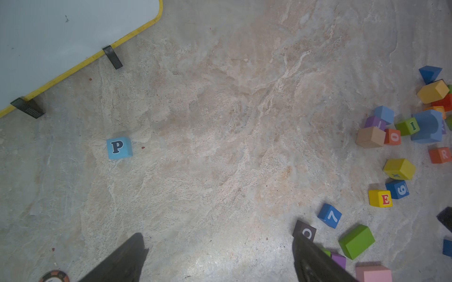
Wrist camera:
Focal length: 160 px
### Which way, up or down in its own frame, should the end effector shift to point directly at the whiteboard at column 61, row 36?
up

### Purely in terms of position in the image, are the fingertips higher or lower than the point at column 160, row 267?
higher

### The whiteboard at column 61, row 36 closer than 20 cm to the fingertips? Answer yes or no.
no

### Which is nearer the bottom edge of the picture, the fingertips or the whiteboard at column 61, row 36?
the fingertips

